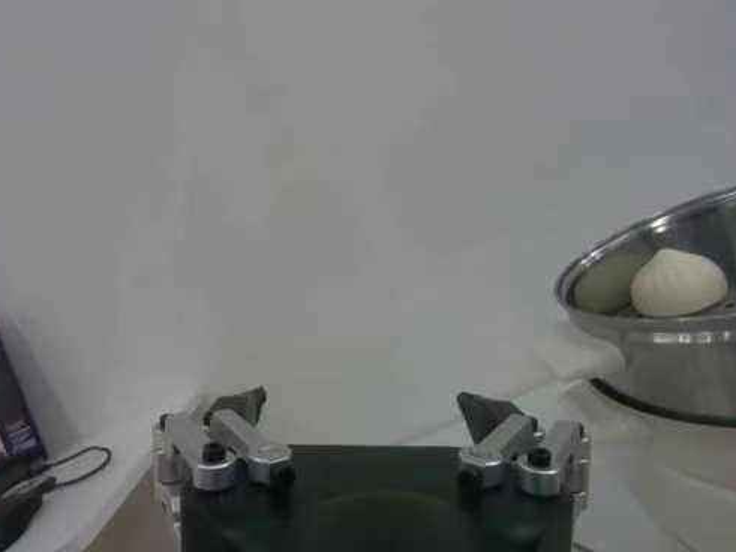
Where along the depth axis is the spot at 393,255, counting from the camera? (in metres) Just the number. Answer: 0.712
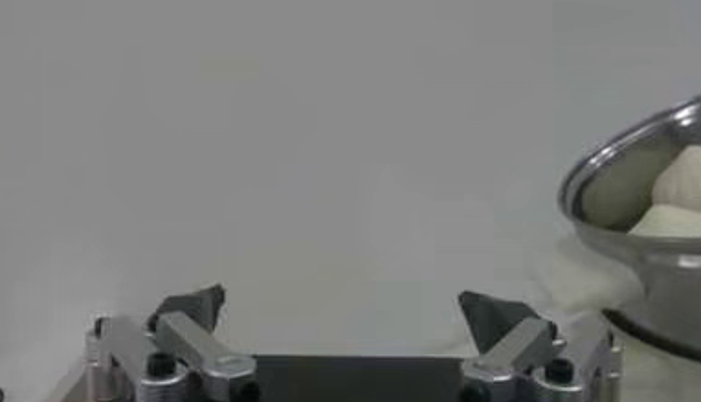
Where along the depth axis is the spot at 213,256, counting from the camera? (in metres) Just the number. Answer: 0.736
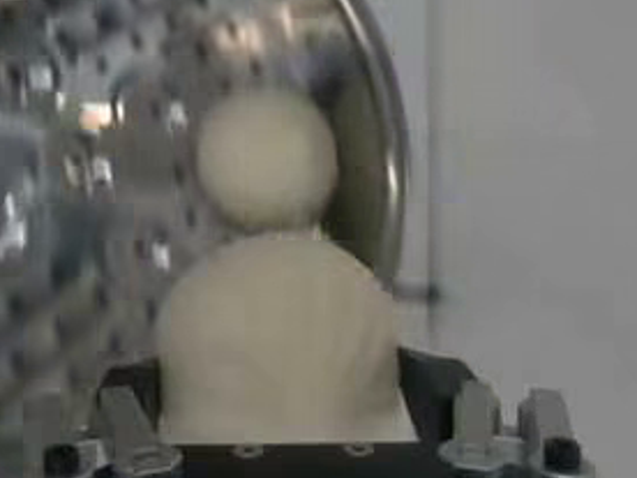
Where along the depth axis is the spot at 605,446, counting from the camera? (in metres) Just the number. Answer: 0.487
